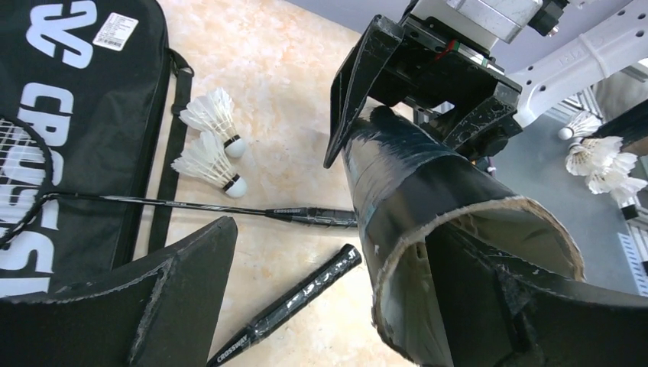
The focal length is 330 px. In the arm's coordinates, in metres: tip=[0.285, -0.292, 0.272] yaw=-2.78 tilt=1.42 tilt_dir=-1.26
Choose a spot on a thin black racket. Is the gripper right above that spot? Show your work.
Thin black racket: pixel (27, 191)
Going straight down, the gripper lands at: (257, 314)
Offset right in the picture: about -0.237 m
Offset up in the picture: about 0.097 m
Picture right, in the arm's axes = (cos(yaw), sin(yaw)) = (cos(-2.78), sin(-2.78)) = (-0.935, -0.354)
Picture up, in the arm's axes = (-sin(yaw), cos(yaw)) = (0.354, -0.935)
Move = offset right * picture right + offset up * picture up = -0.237 * (-0.935, -0.354) + 0.097 * (0.354, -0.935) = (0.256, -0.007) m
Goal = tip + move = (0.285, -0.292) + (0.256, -0.007) = (0.541, -0.299) m
Distance to move = sqrt(0.256^2 + (-0.007)^2) = 0.256 m
Lined up (within 0.02 m)? 0.256 >= 0.02, so no
